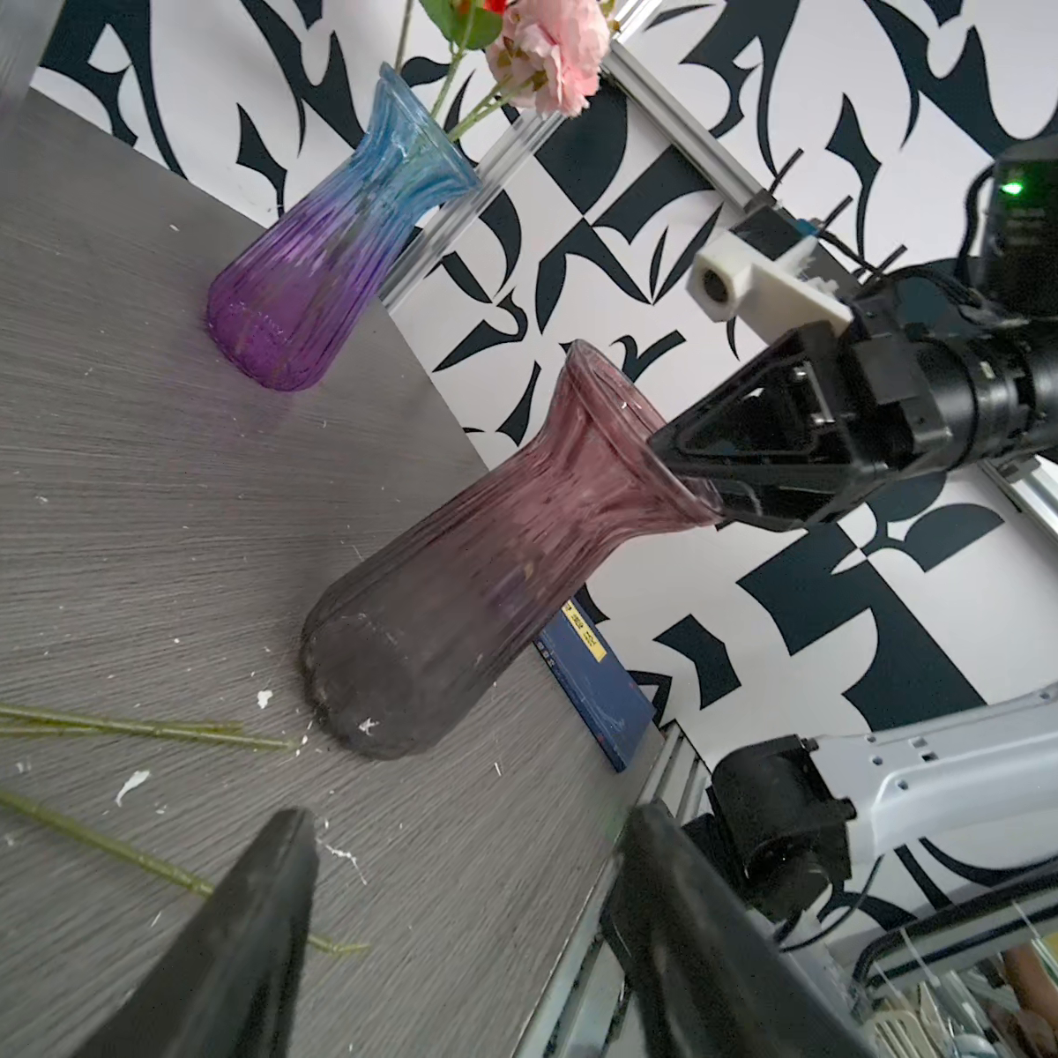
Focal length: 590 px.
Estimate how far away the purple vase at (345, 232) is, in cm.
41.1
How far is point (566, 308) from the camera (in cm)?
84.1
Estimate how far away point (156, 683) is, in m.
0.26
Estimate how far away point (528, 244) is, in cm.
87.0
